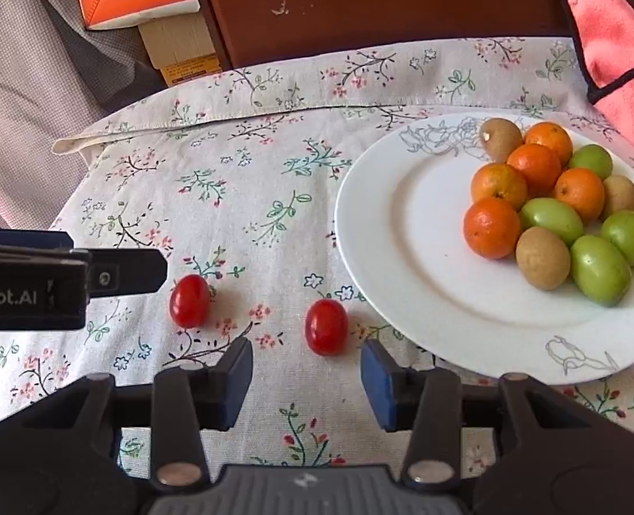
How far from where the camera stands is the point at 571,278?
187 mm

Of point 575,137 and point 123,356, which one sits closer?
point 123,356

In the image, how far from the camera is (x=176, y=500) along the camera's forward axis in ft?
0.164

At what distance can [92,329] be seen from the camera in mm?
232

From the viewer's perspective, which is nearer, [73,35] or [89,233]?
[89,233]

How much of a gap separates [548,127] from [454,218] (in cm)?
9.0

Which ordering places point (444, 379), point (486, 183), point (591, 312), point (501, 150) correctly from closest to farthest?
point (444, 379) → point (591, 312) → point (486, 183) → point (501, 150)

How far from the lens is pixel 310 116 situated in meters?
0.339

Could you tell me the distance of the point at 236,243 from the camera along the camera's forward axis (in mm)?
256

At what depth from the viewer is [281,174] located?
287 millimetres

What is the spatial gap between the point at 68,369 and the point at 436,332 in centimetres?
20.3

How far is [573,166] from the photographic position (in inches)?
8.66

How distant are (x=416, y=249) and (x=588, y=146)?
0.133m

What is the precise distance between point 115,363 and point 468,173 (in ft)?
0.783

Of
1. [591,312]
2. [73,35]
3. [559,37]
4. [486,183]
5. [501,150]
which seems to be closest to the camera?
[591,312]

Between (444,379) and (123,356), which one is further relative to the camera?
(123,356)

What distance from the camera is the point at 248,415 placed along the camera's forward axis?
0.596ft

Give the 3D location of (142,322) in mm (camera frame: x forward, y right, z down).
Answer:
(229, -100, 38)

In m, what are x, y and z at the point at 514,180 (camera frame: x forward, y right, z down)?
(0.205, 0.103, -0.040)

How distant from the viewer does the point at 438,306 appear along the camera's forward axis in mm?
187

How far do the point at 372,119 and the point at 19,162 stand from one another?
0.500m

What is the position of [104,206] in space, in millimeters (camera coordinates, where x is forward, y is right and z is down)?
(311, -170, -40)

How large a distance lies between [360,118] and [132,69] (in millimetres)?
363
